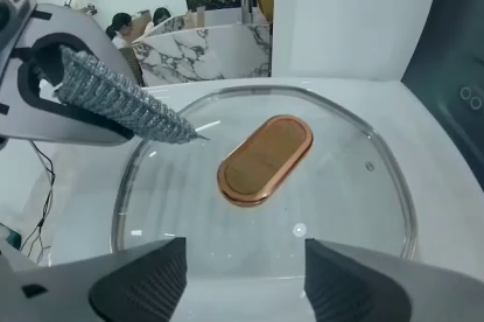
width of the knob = 3.4 centimetres
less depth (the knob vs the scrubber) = The scrubber
